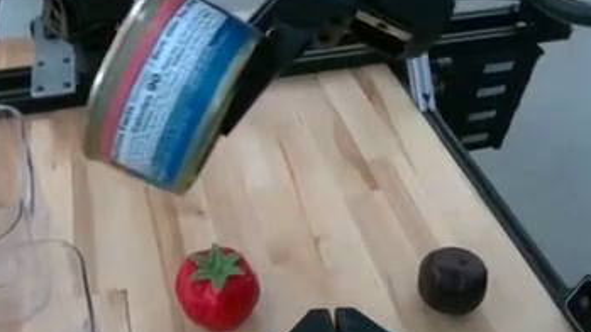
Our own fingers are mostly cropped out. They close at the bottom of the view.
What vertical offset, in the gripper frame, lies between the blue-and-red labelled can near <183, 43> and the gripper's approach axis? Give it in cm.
The gripper's vertical error to the blue-and-red labelled can, expressed in its own frame, is 5.2 cm up.

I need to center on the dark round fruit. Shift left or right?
Horizontally, the dark round fruit is offset from the gripper to the right.

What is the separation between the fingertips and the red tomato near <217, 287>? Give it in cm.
The Euclidean distance from the gripper fingertips to the red tomato near <217, 287> is 31.1 cm.

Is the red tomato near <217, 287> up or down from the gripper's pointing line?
To aim directly at the red tomato near <217, 287>, the end effector must shift, in its own frame, down.

